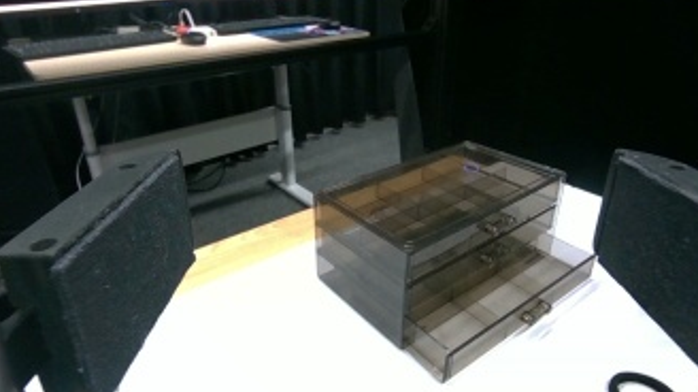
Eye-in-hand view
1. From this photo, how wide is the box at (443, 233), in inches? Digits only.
9.7
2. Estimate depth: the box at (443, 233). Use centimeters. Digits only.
38.1
